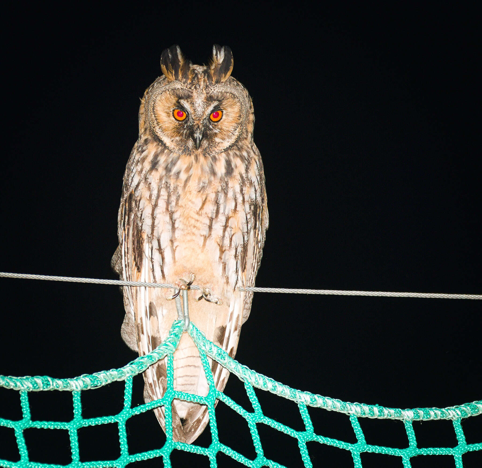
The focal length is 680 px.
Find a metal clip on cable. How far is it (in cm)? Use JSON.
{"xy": [183, 309], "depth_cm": 64.4}
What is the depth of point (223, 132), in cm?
72.8
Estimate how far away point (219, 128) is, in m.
0.724
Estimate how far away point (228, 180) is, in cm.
71.8
